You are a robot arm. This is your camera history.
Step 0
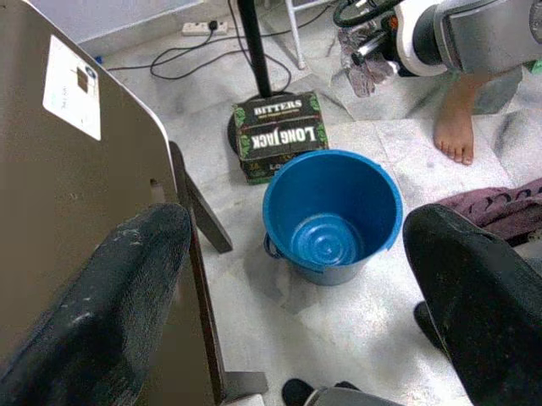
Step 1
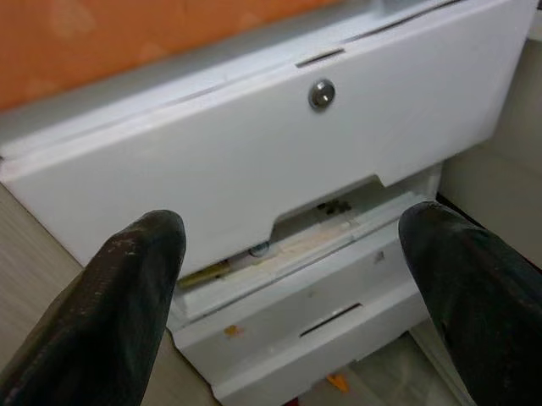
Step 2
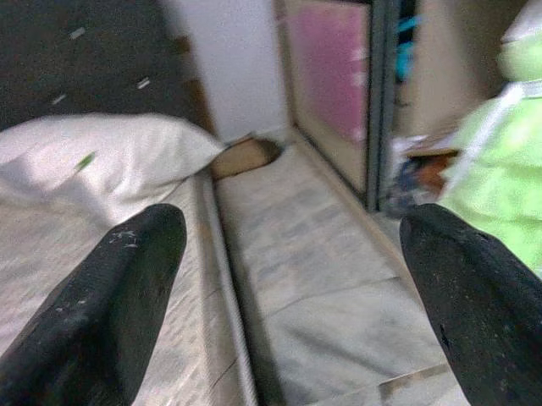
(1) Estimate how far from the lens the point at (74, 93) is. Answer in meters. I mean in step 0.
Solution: 0.280 m
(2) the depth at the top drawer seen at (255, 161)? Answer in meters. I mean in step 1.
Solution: 0.254 m
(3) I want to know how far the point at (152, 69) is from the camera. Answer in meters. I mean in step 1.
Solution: 0.205 m
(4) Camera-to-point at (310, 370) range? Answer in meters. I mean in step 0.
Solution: 0.734 m
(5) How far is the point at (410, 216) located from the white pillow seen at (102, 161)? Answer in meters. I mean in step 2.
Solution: 0.828 m
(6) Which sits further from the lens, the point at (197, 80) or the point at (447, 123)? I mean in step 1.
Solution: The point at (447, 123)
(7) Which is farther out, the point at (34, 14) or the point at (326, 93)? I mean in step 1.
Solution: The point at (326, 93)
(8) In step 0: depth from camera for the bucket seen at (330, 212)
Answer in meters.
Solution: 0.872 m
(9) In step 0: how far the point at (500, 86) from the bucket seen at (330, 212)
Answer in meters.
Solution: 0.674 m
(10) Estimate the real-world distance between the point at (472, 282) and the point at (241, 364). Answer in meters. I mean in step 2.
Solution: 0.487 m
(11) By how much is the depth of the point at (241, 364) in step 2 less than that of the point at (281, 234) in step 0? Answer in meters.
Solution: 0.256 m
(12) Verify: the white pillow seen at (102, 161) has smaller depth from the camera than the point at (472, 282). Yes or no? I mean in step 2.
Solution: No
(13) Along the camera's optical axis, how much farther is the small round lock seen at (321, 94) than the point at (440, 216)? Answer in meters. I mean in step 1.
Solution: 0.154 m
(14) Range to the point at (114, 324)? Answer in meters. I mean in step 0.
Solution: 0.059 m
